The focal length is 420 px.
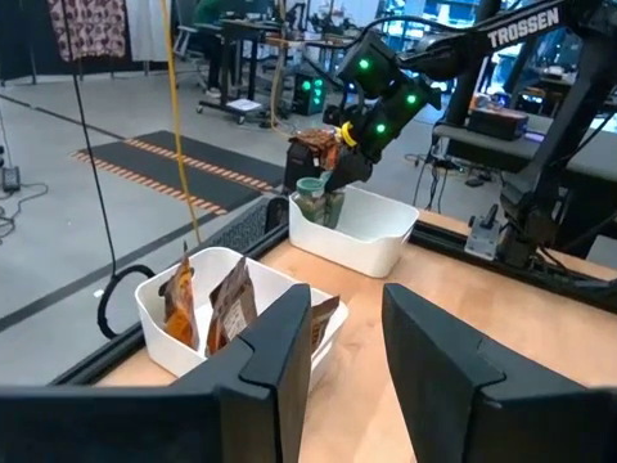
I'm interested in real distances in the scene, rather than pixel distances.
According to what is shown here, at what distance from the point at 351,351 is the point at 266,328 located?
0.45m

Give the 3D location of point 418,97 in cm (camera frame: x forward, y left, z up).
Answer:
(58.1, -15.3, 18.6)

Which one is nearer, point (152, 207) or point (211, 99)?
point (152, 207)

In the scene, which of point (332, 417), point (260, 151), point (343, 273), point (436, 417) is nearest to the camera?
point (436, 417)

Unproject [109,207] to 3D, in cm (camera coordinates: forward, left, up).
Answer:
(252.6, 121.0, 14.5)

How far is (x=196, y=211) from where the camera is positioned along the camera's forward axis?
2.62 metres

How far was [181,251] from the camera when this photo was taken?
221.1 centimetres

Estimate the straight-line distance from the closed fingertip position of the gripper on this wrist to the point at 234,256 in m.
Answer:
0.42

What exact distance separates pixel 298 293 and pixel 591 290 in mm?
749

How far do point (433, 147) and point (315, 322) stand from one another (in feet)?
2.86

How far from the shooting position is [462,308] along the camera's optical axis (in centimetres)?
62.2

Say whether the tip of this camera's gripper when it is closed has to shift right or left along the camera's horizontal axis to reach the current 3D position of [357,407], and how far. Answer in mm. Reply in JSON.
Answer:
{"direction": "right", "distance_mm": 43}

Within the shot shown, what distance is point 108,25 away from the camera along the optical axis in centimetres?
542.6

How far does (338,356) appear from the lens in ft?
1.62

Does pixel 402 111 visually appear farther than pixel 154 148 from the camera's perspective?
No

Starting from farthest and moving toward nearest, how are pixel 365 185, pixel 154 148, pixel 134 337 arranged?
pixel 154 148 > pixel 365 185 > pixel 134 337

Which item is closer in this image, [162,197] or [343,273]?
[343,273]

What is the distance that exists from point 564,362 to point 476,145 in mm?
613

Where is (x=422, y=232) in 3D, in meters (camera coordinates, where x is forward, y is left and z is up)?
(0.795, -0.216, -0.001)

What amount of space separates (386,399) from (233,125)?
14.350 feet

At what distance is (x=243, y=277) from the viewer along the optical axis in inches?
15.85

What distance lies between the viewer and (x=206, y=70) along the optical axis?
554.8cm

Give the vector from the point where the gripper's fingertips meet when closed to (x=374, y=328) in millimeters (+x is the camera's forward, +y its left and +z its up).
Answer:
(441, -78, -108)

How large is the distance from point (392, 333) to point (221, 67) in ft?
17.26

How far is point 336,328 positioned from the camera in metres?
0.42

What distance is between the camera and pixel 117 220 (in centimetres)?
239.7

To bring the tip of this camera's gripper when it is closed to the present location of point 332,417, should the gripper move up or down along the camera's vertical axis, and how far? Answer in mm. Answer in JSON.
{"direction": "down", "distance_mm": 167}
